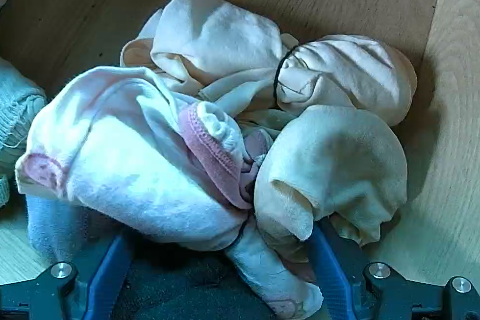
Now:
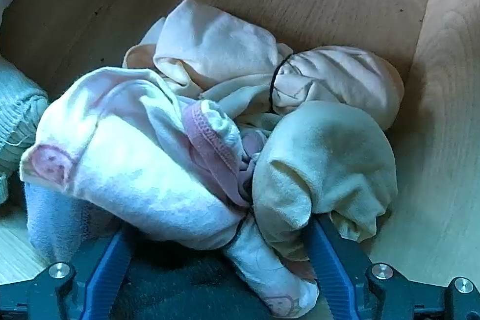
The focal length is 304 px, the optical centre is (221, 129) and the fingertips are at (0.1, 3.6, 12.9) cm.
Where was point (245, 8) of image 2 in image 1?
out of view
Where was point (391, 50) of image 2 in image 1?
[402, 38]
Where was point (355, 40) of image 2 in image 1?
[364, 28]
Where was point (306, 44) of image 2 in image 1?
[313, 32]
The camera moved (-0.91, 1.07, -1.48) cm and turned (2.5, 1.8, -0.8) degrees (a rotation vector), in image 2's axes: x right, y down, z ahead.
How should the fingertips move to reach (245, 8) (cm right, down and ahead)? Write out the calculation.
Match in image 1: out of view, so can't triangulate
Depth ≈ 17.9 cm
Right of the camera ≈ 1.5 cm
Down from the camera ≈ -7.5 cm
From the fingertips = (right, down, depth) − fingertips = (1.5, -7.5, 17.9) − (0.1, 3.6, 12.9) = (1.4, -11.1, 5.0) cm
Would the fingertips close on that exact spot? no
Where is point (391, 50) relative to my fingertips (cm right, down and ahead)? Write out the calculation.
Match in image 1: (402, 38)
Lens distortion: too large to triangulate
Depth ≈ 19.3 cm
Right of the camera ≈ 12.5 cm
Down from the camera ≈ -5.8 cm
From the fingertips = (right, down, depth) − fingertips = (12.5, -5.8, 19.3) − (0.1, 3.6, 12.9) = (12.4, -9.4, 6.4) cm
Would the fingertips close on that exact spot? no
